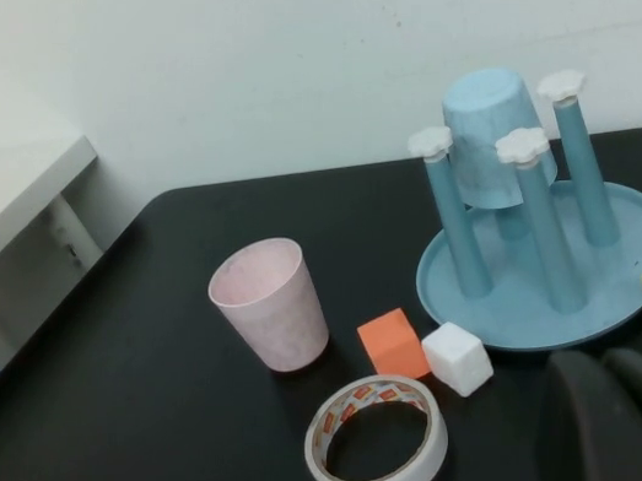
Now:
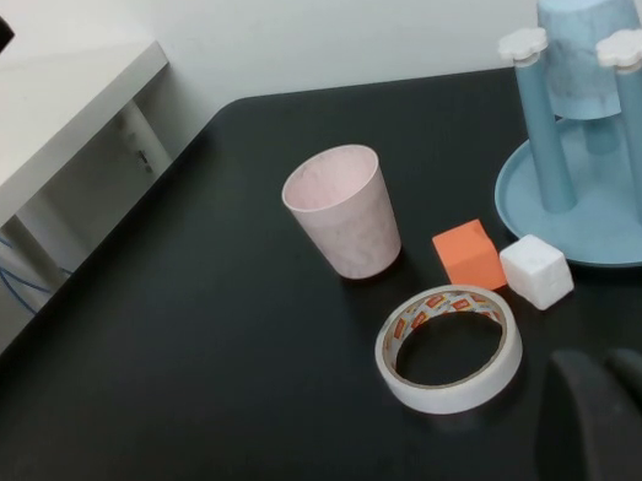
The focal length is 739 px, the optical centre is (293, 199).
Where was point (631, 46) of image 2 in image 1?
[527, 144]
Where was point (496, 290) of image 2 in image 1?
[420, 378]
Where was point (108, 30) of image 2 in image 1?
[36, 125]
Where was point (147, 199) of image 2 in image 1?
[75, 296]
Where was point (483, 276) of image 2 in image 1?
[407, 365]
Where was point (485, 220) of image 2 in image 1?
[408, 307]
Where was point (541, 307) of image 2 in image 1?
[464, 394]
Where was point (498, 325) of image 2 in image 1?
[424, 415]
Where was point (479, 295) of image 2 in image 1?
[404, 384]
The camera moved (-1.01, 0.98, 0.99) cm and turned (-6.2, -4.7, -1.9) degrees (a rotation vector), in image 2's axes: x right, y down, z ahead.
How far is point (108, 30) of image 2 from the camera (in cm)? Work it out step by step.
In image 1: (36, 125)
Lens distortion: small
With the camera's turn undone = (36, 125) rotated by (6.2, 4.7, 1.9) degrees = (102, 38)
Parallax in y = 38 - 30 = 8 px, too small to triangulate
Depth ≈ 102.1 cm
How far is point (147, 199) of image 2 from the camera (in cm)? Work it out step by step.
In image 1: (75, 296)
Lens distortion: small
With the camera's turn undone = (75, 296) rotated by (6.2, 4.7, 1.9) degrees = (139, 208)
Parallax in y = 208 - 199 = 9 px, too small to triangulate
Depth ≈ 80.4 cm
